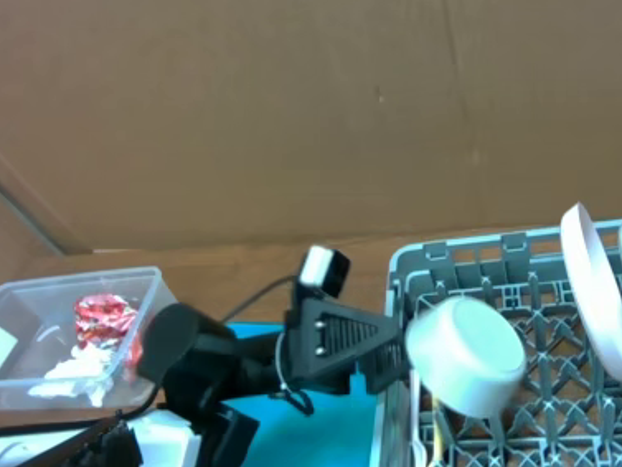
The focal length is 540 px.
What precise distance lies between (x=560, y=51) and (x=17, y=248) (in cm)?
105.2

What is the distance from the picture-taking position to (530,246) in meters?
0.612

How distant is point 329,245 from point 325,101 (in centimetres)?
26.0

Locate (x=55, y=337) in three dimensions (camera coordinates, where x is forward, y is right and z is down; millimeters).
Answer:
(948, -419, 174)

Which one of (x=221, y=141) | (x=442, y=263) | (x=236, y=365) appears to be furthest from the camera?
(x=221, y=141)

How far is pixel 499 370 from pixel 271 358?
0.201 metres

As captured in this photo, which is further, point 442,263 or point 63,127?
point 63,127

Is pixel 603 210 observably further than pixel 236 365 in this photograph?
Yes

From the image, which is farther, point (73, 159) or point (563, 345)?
point (73, 159)

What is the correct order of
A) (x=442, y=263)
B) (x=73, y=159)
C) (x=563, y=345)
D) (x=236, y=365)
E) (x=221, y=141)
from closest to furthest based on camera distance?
(x=236, y=365) < (x=563, y=345) < (x=442, y=263) < (x=221, y=141) < (x=73, y=159)

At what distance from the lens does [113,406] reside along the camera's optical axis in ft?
2.593

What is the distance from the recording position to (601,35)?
527 mm

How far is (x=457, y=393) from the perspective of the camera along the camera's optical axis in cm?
45.0

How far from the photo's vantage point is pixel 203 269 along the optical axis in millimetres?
945

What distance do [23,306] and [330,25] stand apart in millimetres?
690

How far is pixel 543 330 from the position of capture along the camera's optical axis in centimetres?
60.2

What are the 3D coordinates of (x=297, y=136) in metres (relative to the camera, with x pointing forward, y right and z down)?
(0.752, -0.015, -0.133)

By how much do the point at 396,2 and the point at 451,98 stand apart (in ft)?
0.425

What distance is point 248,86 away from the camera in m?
0.717

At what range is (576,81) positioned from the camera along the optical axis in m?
0.571

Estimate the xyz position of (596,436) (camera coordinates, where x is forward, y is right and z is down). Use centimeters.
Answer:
(49.7, 28.7, 20.5)

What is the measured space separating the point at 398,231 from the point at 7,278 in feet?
2.554

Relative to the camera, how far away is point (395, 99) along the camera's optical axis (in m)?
0.662
